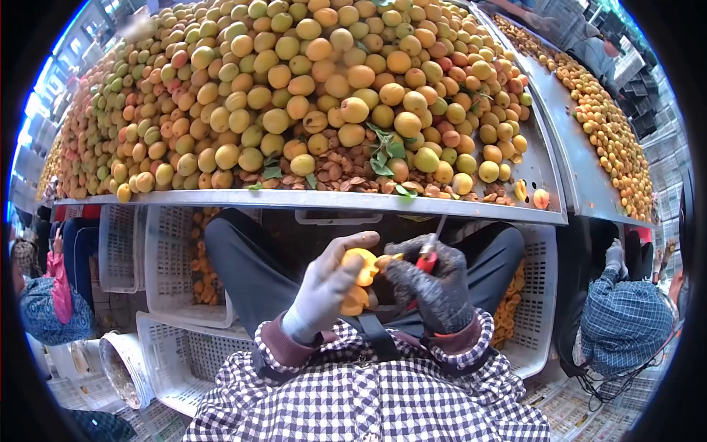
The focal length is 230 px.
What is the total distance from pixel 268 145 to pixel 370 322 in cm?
35.5

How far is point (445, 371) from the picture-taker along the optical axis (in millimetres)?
258

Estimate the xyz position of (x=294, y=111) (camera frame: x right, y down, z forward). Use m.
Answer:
(-0.098, -0.190, 0.339)

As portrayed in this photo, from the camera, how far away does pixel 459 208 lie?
350 millimetres

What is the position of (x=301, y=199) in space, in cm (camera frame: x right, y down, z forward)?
(-7.9, -3.9, 34.2)

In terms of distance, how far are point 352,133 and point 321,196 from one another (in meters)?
0.120

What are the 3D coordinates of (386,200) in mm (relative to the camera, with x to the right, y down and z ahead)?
(53, -37, 349)

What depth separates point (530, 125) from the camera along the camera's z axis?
44.0 cm

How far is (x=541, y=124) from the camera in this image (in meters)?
0.404

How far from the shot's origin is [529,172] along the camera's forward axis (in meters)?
0.430

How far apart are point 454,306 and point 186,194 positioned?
46.8 cm

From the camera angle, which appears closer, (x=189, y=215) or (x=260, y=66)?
(x=260, y=66)

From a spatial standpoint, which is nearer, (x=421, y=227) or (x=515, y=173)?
(x=515, y=173)

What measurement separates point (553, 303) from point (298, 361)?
78.5cm

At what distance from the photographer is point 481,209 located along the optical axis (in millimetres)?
351

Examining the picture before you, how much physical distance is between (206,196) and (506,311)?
0.962m

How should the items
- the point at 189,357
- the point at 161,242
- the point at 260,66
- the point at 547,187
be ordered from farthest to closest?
the point at 189,357
the point at 161,242
the point at 547,187
the point at 260,66

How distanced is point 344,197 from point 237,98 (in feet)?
0.856

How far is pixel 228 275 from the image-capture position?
1.093ft

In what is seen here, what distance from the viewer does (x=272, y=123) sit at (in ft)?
1.106

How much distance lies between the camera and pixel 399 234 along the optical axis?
858 millimetres

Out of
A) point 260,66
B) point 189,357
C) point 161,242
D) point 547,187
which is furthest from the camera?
point 189,357

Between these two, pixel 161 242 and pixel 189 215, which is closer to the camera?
pixel 161 242
